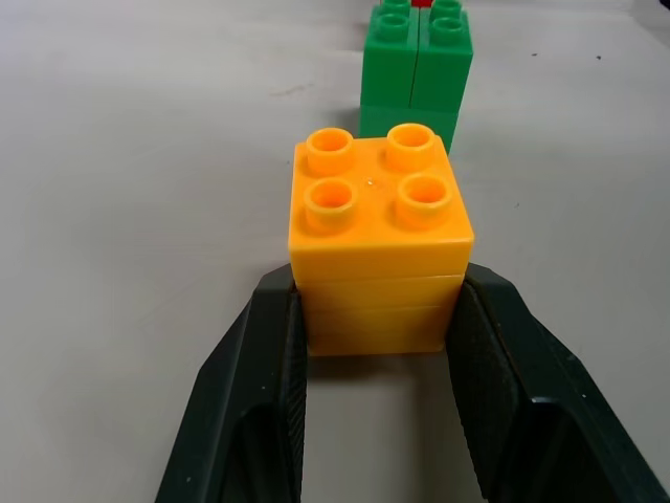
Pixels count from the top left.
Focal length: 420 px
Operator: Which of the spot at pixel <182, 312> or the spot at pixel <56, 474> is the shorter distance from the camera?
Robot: the spot at pixel <56, 474>
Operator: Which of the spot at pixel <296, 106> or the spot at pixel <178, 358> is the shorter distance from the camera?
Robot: the spot at pixel <178, 358>
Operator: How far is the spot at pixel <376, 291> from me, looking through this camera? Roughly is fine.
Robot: 82 millimeters
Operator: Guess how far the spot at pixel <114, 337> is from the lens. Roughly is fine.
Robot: 96 millimeters
